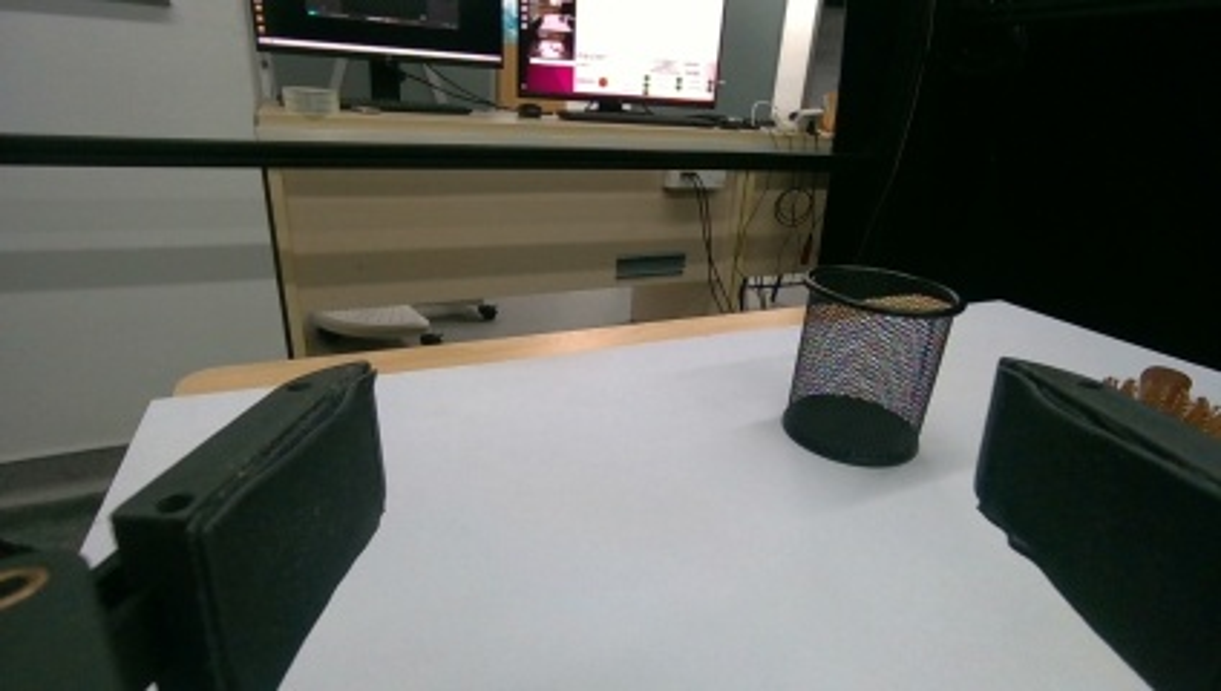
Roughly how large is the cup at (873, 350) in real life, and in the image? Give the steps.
Physical size ≈ 12.4 cm
Edges: (851, 461), (889, 271)
Size in pixels = √((889 - 851)² + (461 - 271)²) = 194 px
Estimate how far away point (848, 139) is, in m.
1.495
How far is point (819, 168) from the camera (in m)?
1.464
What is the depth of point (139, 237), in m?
1.185
